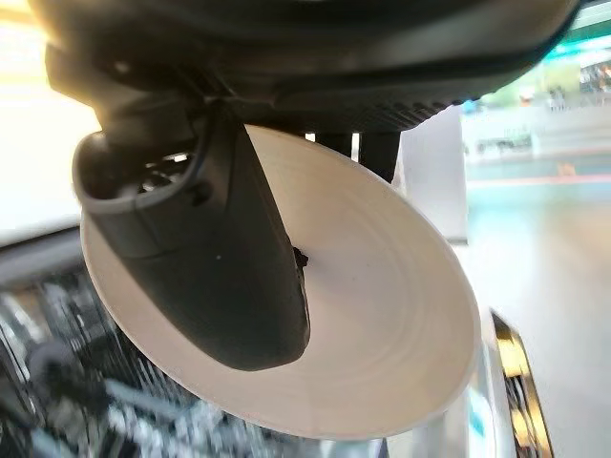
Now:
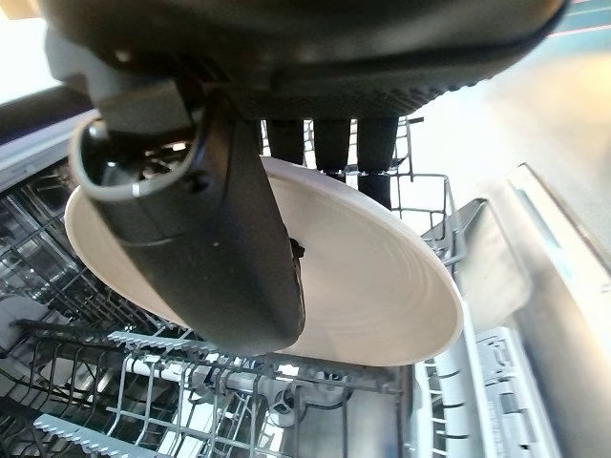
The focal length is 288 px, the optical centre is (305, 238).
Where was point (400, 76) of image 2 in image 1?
on the gripper
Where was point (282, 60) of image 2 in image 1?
on the gripper
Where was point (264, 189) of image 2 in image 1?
on the gripper
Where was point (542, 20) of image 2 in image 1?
on the gripper
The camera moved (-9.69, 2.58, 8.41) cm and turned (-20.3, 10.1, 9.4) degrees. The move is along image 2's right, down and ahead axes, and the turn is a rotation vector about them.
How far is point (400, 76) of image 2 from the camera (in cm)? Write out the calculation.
In image 1: it moves with the camera, so can't triangulate
Depth ≈ 5.3 cm
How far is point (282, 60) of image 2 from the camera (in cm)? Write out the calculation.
In image 1: it moves with the camera, so can't triangulate
Depth ≈ 5.0 cm
